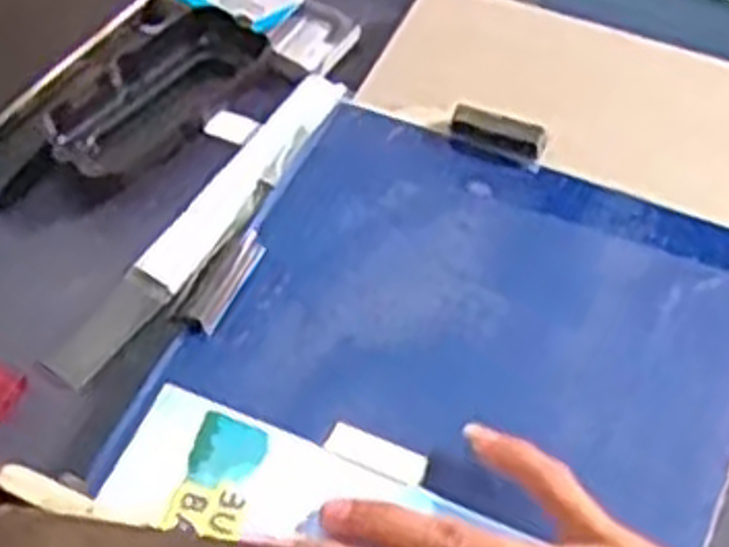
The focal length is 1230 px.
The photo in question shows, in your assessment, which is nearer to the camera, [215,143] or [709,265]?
[709,265]

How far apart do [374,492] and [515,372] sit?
7.1 cm

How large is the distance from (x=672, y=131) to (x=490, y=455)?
0.18 meters

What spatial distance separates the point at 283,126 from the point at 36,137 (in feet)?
0.36

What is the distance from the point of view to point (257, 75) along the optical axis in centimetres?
59.0

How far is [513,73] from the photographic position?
551 mm

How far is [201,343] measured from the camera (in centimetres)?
47.7

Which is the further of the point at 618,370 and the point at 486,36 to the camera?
the point at 486,36

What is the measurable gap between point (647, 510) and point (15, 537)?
0.23 meters

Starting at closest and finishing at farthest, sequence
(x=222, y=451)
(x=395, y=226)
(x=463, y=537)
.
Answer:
(x=463, y=537) < (x=222, y=451) < (x=395, y=226)

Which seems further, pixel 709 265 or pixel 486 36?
pixel 486 36

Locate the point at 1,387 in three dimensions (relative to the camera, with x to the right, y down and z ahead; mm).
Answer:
(-144, 45, 497)

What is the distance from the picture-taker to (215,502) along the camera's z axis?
0.44 m

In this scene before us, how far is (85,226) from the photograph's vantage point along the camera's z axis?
542 millimetres

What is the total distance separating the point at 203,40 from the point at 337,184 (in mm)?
125

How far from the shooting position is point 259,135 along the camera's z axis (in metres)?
0.57

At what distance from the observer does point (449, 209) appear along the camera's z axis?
0.51m

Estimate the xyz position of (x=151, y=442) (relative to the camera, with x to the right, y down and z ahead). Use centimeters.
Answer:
(-7.8, 6.2, 45.9)

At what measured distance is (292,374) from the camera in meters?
0.47

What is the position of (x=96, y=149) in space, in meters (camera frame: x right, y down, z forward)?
(-0.121, -0.056, 0.557)

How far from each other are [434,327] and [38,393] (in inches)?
6.27

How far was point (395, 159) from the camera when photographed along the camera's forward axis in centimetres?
52.8

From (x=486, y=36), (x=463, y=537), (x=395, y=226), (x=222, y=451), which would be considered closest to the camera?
(x=463, y=537)
